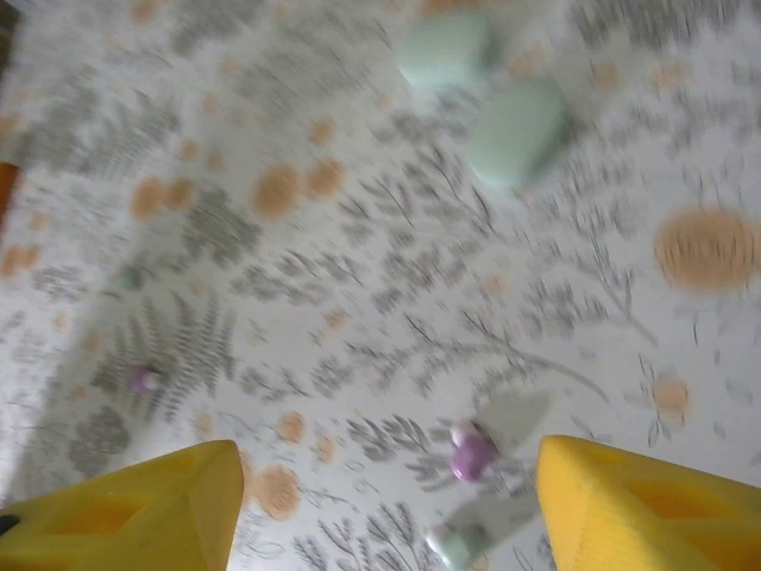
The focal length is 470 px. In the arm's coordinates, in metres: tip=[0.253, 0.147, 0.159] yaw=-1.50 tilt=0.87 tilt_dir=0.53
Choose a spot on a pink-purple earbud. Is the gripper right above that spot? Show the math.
Pink-purple earbud: at (473, 446)
Spot straight below the gripper: (533, 443)
Gap right in the picture ≈ -0.024 m
Gap up in the picture ≈ -0.001 m
Picture right, in the arm's axes = (cos(yaw), sin(yaw)) = (cos(-1.50), sin(-1.50)) = (0.071, -0.997)
Picture up, in the arm's axes = (-sin(yaw), cos(yaw)) = (0.997, 0.071)
Move = gap right × picture right + gap up × picture up = -0.024 × (0.071, -0.997) + (-0.001) × (0.997, 0.071) = (-0.003, 0.024) m
New position = tip + move = (0.253, 0.147) + (-0.003, 0.024) = (0.250, 0.171) m
Distance to move = √((-0.003)² + 0.024²) = 0.024 m
Lined up (within 0.02 m)? 0.024 ≥ 0.02, so no
